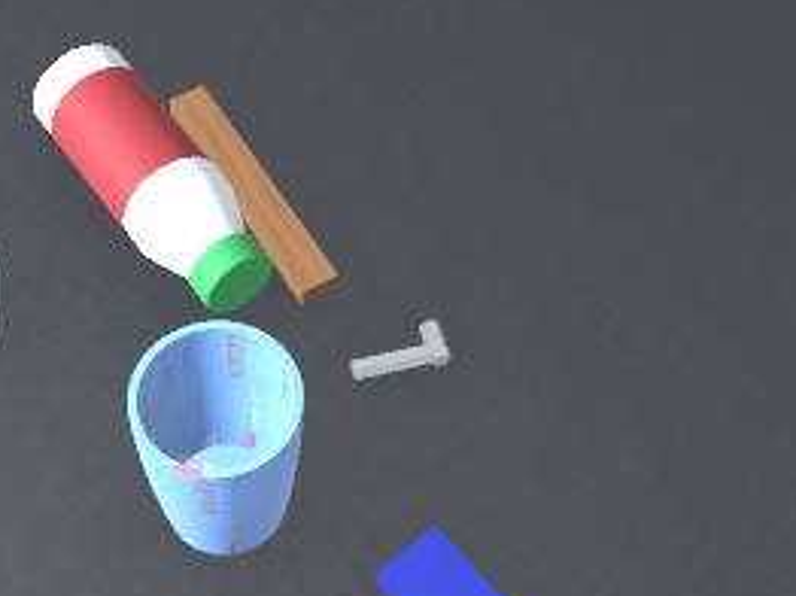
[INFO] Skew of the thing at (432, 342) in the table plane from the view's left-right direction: 16°
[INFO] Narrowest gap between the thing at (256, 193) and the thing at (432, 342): 3.3 centimeters
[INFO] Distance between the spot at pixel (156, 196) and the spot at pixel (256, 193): 5.5 centimeters
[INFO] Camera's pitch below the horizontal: 58°
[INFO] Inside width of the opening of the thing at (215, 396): 5.0 centimeters
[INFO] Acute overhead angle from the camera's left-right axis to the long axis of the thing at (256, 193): 58°
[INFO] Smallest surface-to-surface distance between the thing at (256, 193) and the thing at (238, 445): 6.2 centimeters
